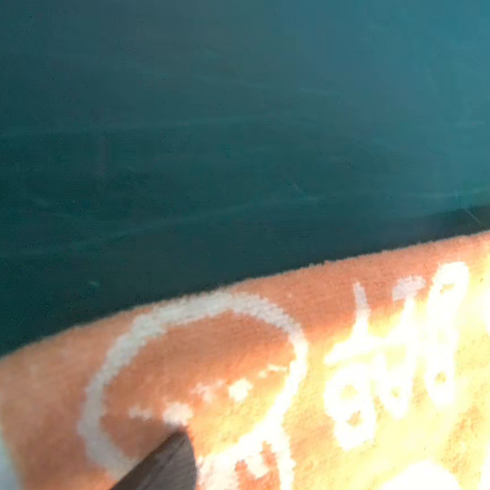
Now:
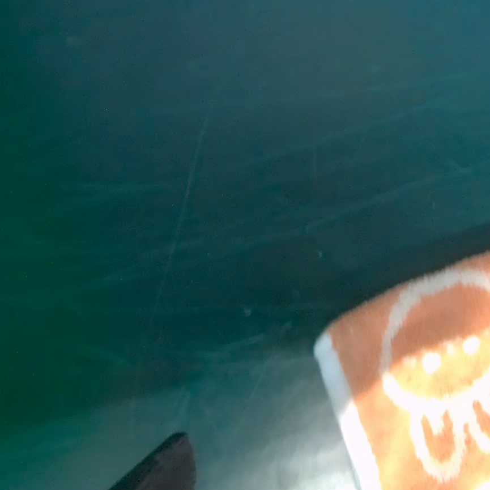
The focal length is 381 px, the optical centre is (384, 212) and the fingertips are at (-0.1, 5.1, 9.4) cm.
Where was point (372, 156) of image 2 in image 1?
[187, 158]
